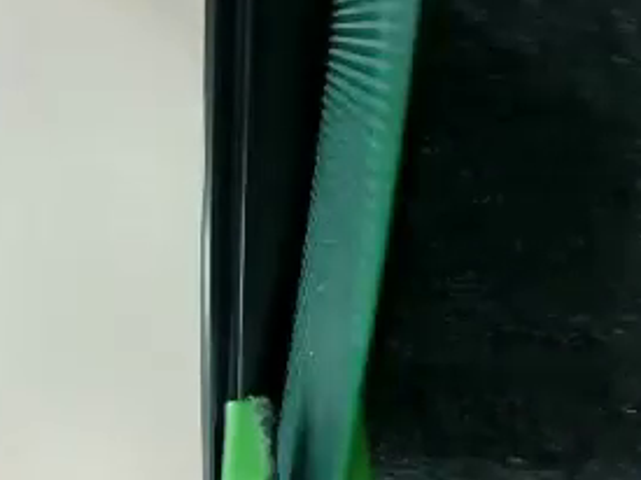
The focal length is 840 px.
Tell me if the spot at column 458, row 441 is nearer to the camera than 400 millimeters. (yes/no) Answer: yes
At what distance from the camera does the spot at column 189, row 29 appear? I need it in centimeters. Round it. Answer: Estimated at 21 centimeters.
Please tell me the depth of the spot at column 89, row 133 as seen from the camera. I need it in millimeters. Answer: It's 259 millimeters away.
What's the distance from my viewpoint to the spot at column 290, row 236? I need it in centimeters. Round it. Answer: That's 18 centimeters.
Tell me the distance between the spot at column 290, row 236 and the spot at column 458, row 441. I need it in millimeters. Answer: Approximately 57 millimeters.
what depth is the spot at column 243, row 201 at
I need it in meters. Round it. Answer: It's 0.18 meters away.
